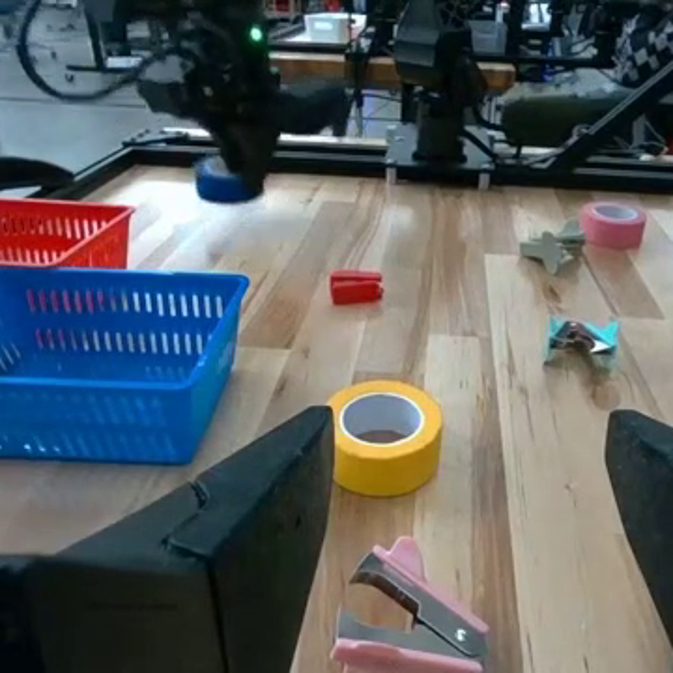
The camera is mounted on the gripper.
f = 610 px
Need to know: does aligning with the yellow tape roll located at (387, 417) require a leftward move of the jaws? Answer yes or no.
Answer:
yes
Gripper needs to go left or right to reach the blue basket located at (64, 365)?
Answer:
left
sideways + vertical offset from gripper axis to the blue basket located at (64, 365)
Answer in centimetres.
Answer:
left 22.9 cm; down 8.4 cm
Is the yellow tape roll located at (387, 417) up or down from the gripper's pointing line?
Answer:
down
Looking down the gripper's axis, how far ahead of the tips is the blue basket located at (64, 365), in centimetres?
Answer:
24.5 cm
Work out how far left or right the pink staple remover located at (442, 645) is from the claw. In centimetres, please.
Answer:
left 0.2 cm
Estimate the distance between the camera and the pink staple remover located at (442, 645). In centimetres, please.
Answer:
22.0 cm
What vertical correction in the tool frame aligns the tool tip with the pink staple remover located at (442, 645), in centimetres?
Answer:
down 12.3 cm
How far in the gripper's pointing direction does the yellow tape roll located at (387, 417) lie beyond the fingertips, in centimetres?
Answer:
19.1 cm
